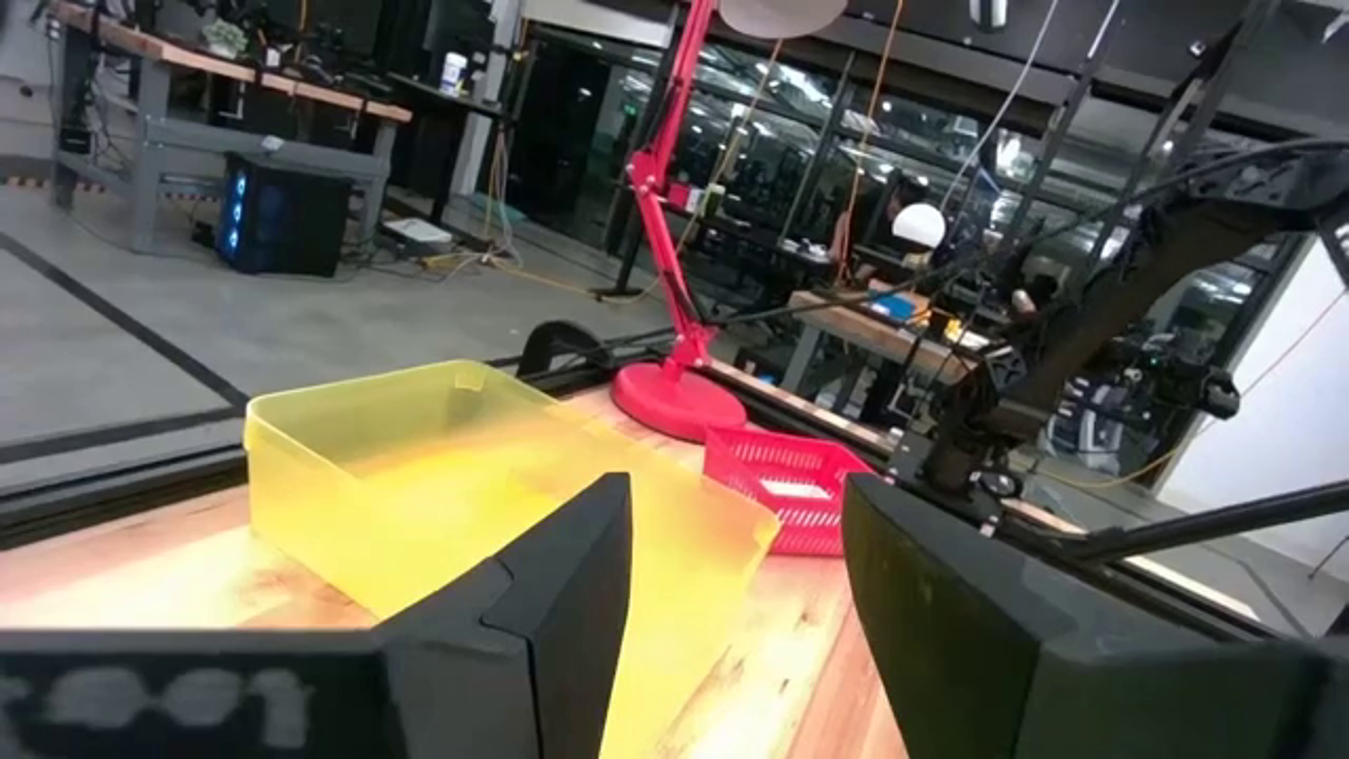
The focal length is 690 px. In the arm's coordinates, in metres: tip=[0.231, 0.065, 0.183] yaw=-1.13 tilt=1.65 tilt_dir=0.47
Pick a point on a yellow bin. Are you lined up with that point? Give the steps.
Yellow bin: at (414, 462)
Going straight down, the gripper lands: below the image
Error right in the image: about -0.133 m
Error up in the image: about 0.317 m
Image right, in the arm's axes = (cos(yaw), sin(yaw)) = (cos(-1.13), sin(-1.13)) = (0.427, -0.904)
Image up, in the arm's axes = (-sin(yaw), cos(yaw)) = (0.904, 0.427)
Move = error right * image right + error up * image up = -0.133 * (0.427, -0.904) + 0.317 * (0.904, 0.427) = (0.230, 0.256) m
Target = tip + move = (0.231, 0.065) + (0.230, 0.256) = (0.461, 0.321) m
Length of the move = sqrt(0.230^2 + 0.256^2) = 0.344 m
Lined up (within 0.02 m)? 0.344 >= 0.02, so no
